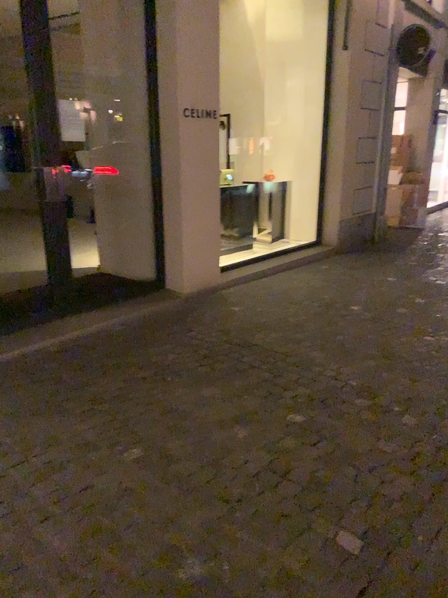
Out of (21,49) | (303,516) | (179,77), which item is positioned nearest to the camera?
(303,516)

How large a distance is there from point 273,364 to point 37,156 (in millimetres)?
2320

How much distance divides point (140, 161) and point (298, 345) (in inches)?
88.3

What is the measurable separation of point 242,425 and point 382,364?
1304 millimetres

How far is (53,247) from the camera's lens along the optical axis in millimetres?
3881

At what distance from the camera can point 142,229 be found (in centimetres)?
478

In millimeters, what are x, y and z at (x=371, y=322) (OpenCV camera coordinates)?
(1278, 258, 4273)

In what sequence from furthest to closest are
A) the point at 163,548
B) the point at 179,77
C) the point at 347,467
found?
the point at 179,77 > the point at 347,467 > the point at 163,548

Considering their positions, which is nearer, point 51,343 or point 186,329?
point 51,343

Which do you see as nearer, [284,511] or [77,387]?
[284,511]

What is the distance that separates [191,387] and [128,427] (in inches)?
22.2

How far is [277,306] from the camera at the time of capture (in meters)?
4.58

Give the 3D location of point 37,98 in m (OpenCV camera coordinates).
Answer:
(-1.34, -1.40, 3.58)

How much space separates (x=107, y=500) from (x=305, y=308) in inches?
112

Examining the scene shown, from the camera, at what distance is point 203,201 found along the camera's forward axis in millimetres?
4711

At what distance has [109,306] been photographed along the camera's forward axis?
4.24 meters

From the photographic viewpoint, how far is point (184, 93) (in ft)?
14.1

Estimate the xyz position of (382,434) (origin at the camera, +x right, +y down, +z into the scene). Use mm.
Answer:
(843, 749, 2613)

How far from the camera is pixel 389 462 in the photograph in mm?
2381

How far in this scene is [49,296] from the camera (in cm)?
423

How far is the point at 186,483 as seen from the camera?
2.20 metres

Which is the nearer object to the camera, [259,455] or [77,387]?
[259,455]

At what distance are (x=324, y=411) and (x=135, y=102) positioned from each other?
3139 mm
